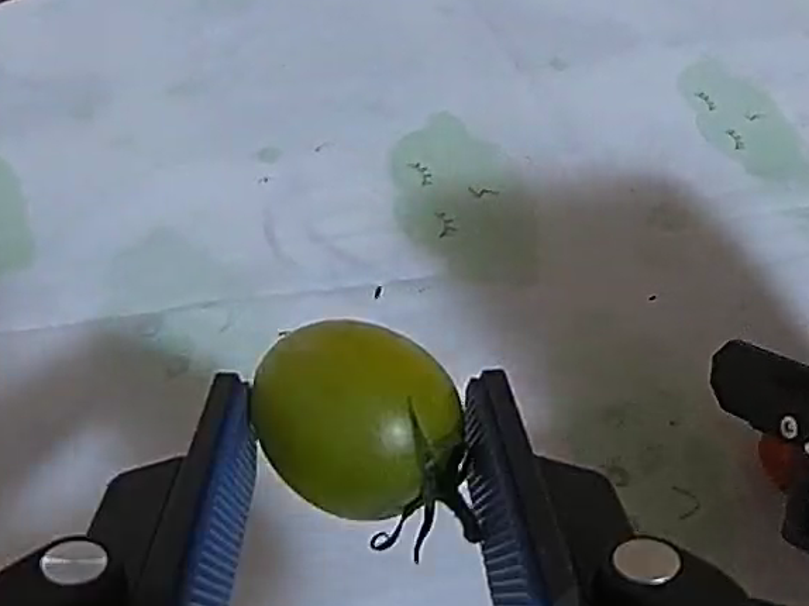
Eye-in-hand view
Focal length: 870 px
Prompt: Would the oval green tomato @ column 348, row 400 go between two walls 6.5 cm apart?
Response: Yep

